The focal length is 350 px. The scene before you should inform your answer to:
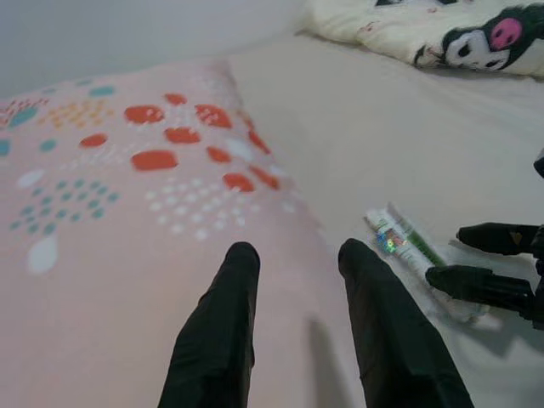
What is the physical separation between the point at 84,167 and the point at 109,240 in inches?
3.15

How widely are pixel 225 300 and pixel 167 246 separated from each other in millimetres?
121

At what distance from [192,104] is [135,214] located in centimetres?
16.2

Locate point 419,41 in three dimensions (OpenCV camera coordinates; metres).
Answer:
(0.259, -0.297, 0.626)

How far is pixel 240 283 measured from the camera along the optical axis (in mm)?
82

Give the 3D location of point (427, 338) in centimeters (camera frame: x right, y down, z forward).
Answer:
(2.9, 2.5, 6.6)

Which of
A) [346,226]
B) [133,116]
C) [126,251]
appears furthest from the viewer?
[346,226]

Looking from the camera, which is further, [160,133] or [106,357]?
[160,133]

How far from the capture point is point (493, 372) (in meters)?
0.251

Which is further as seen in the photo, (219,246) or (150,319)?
(219,246)

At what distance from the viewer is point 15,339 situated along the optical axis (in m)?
0.155

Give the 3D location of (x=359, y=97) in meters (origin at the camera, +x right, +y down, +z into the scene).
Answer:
(0.143, -0.184, 0.592)

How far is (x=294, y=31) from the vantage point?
88.2 cm

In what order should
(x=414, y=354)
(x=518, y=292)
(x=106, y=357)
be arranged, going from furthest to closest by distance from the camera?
(x=518, y=292) > (x=106, y=357) > (x=414, y=354)

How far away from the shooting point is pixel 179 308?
162 mm

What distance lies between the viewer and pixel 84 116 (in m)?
0.296

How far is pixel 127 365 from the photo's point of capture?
14.4cm

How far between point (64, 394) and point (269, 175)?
192 mm

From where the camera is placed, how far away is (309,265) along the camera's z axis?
201 mm

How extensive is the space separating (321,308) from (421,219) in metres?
0.236

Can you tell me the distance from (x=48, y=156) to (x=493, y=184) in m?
0.441

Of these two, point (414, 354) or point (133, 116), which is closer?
point (414, 354)

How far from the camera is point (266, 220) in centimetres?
21.9
